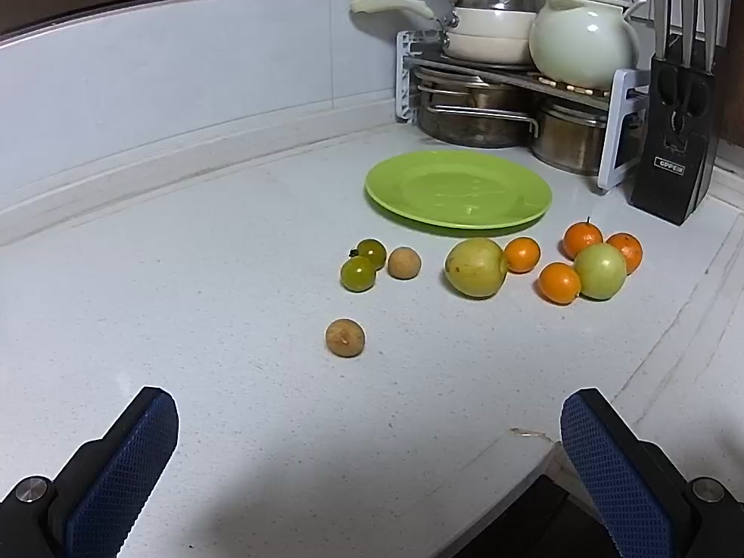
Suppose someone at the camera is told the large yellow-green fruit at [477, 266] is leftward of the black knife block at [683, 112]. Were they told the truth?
yes
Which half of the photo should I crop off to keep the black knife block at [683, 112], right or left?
left
